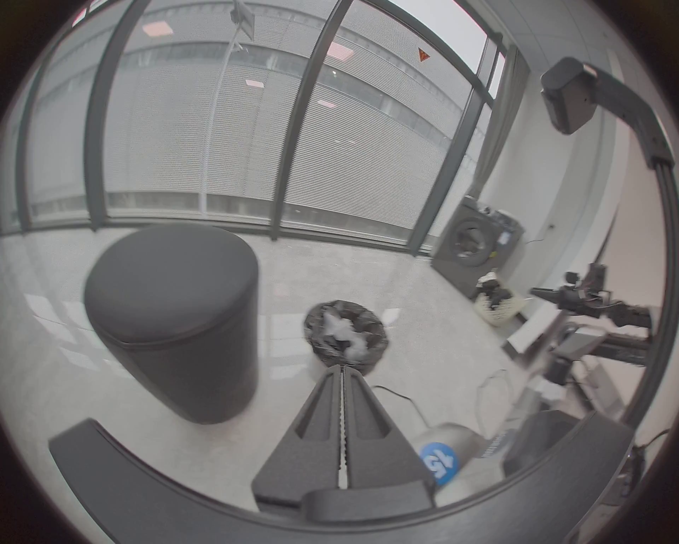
Query: Let me know the depth of the point at (237, 200).
Result: From where the picture was taken, the point at (237, 200) is about 46.5 inches away.
Query: Find the distance between the point at (451, 202) and the camera.
Result: As far as I can tell, the point at (451, 202) is 69.5 inches from the camera.
Query: In this picture, how far from the camera is the point at (383, 299)?
Result: The distance between the camera and the point at (383, 299) comes out to 44.3 inches.
Query: What's the depth to the point at (450, 230)?
Result: From the lens, the point at (450, 230) is about 65.5 inches away.
Query: how far is the point at (383, 299) from the point at (451, 202) in real life
Result: In the real scene, the point at (451, 202) and the point at (383, 299) are separated by 58.8 inches, point to point.
